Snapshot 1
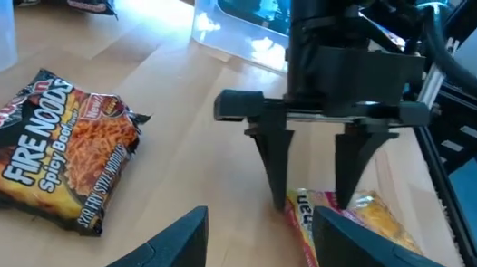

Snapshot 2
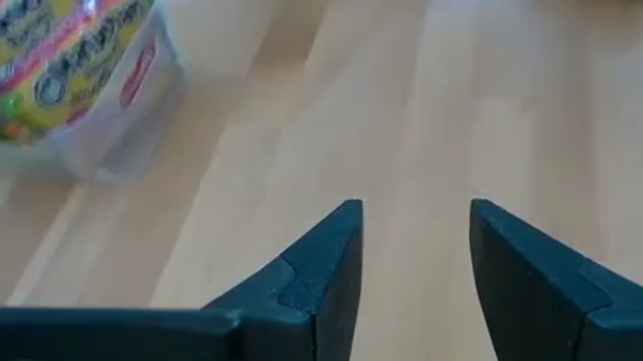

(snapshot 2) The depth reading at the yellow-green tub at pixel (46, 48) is 26.4 cm.
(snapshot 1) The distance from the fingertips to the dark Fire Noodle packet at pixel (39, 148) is 17.7 cm.
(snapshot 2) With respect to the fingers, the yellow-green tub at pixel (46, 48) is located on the left.
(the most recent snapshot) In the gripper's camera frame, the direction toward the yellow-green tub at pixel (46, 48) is up.
